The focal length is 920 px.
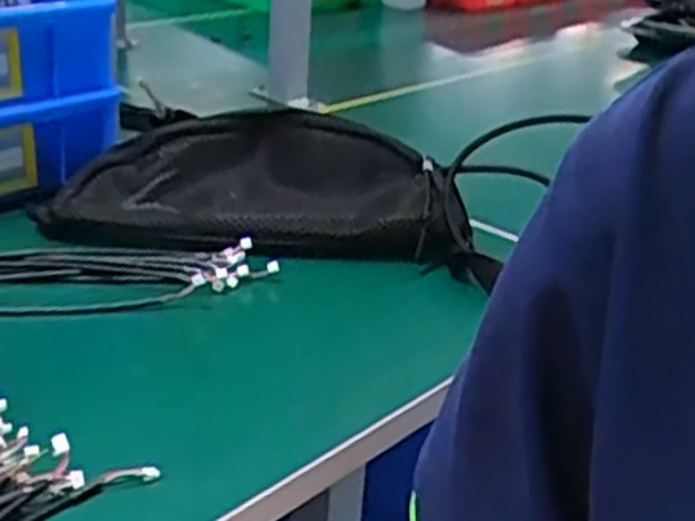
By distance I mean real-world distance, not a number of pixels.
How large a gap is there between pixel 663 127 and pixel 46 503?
0.945 ft

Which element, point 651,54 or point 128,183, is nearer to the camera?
point 128,183

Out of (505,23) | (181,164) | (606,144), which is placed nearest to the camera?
(606,144)

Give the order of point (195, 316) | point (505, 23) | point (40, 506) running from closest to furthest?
1. point (40, 506)
2. point (195, 316)
3. point (505, 23)

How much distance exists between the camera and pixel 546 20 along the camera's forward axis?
62.06 inches

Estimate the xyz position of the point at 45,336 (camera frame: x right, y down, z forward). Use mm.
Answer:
(-179, 45, 545)

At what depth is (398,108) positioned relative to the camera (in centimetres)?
130.6

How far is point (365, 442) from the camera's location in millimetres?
455

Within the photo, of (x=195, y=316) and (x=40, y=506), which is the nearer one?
(x=40, y=506)

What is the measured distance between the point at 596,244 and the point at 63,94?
20.21 inches

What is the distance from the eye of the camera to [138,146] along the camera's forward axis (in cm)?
65.2

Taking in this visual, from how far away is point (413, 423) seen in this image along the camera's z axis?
1.571 ft

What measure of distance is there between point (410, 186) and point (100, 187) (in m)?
0.217

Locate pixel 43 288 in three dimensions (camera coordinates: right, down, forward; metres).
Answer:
(-0.188, 0.018, 0.569)

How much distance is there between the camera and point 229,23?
1.249 m

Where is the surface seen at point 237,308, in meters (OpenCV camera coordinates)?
(-0.071, 0.031, 0.593)

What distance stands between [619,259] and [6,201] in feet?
1.742

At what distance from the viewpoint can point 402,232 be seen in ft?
2.030

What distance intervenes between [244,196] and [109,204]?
9.4cm

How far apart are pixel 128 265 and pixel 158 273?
0.076 ft

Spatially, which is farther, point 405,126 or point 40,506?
point 405,126

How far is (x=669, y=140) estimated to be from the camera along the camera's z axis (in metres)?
0.254

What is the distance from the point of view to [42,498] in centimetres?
38.6
